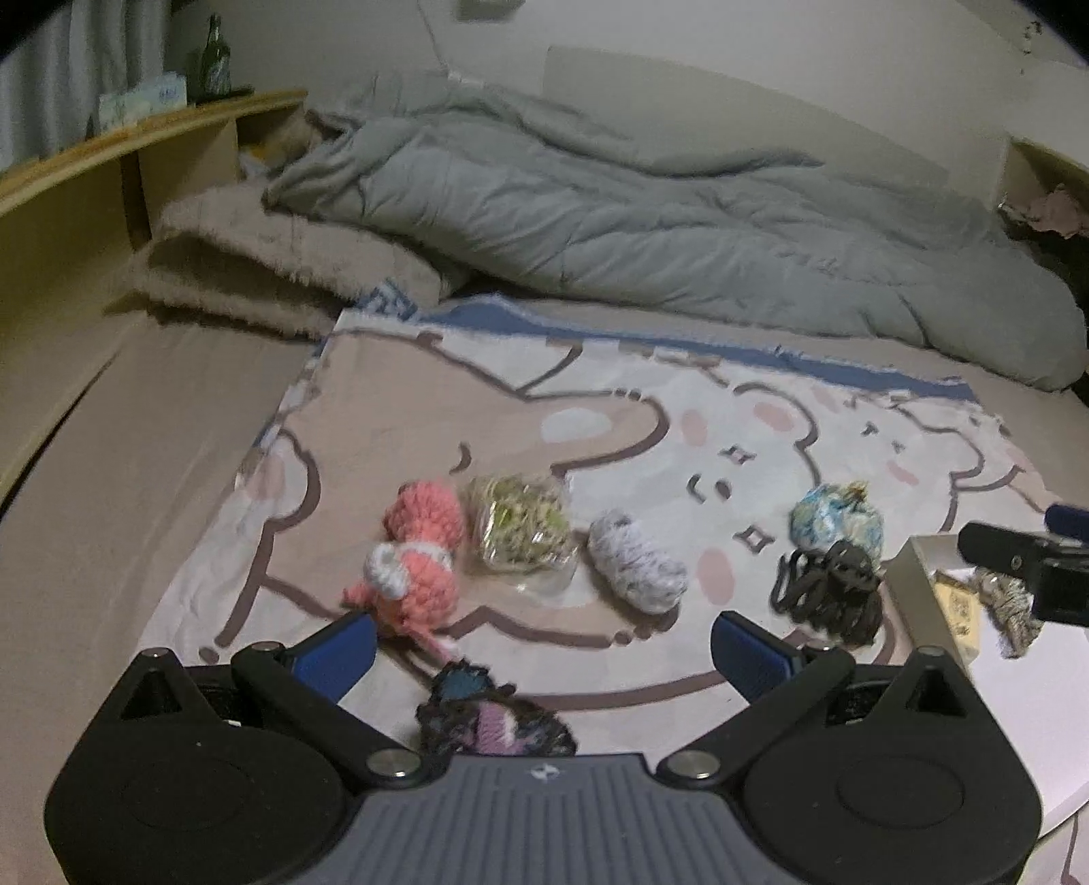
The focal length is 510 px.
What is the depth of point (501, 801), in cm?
5.4
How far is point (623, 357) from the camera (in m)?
0.54
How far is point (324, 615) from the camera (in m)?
0.30
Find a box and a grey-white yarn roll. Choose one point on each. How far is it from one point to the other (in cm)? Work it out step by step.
Box: at (909, 576), depth ≈ 33.3 cm
Grey-white yarn roll: at (644, 576), depth ≈ 31.8 cm
Gap in the image plane ≈ 23.4 cm
Depth gap = 33.3 - 31.8 = 1.5 cm
Straight-line distance = sqrt(gap in the image plane^2 + depth gap^2) = sqrt(23.4^2 + 1.5^2) = 23.4 cm
